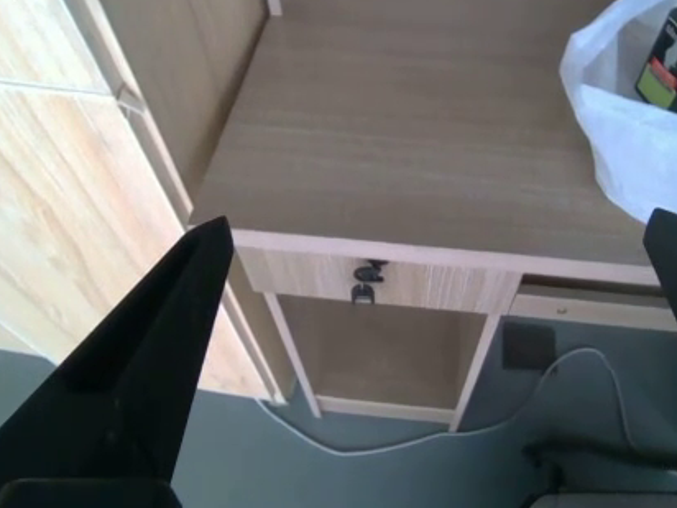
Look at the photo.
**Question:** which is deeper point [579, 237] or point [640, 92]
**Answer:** point [640, 92]

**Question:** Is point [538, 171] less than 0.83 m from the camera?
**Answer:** yep

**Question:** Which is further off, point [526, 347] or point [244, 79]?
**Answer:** point [526, 347]

